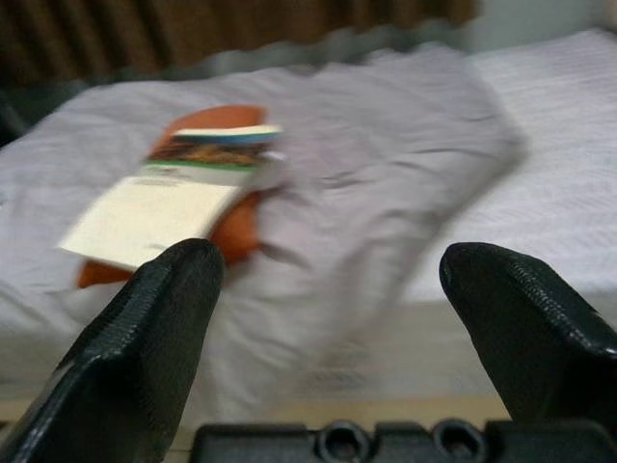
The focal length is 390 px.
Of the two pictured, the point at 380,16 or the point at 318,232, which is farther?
the point at 380,16

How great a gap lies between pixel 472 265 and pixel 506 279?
15mm

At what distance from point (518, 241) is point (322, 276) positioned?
25.9 cm

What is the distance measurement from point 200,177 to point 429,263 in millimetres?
310

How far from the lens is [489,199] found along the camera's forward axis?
565 mm

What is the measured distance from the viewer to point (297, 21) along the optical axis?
1.006 m

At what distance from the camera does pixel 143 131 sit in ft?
3.093

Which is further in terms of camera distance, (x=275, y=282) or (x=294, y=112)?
(x=294, y=112)

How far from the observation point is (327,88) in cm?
99.9

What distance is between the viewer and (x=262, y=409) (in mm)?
466

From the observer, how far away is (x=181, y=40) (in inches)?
43.44

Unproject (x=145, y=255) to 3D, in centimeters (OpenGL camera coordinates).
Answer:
(-17.4, -3.0, -41.5)

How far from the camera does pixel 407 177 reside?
52.4 centimetres

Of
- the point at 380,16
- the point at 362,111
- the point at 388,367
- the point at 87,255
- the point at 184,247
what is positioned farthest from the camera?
the point at 380,16

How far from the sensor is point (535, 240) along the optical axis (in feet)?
1.609

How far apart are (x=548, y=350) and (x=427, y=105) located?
0.841 meters

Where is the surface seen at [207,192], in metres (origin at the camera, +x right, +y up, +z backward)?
(-0.121, 0.041, -0.471)

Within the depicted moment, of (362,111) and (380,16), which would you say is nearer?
(362,111)

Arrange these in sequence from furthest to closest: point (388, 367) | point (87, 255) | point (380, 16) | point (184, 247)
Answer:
point (380, 16), point (388, 367), point (87, 255), point (184, 247)

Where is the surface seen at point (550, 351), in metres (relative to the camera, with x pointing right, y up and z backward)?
(0.040, -0.021, -0.064)

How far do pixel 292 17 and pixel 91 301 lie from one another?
83.4 centimetres

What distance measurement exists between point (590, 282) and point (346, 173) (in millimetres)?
332

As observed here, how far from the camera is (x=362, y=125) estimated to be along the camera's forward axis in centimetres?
81.3
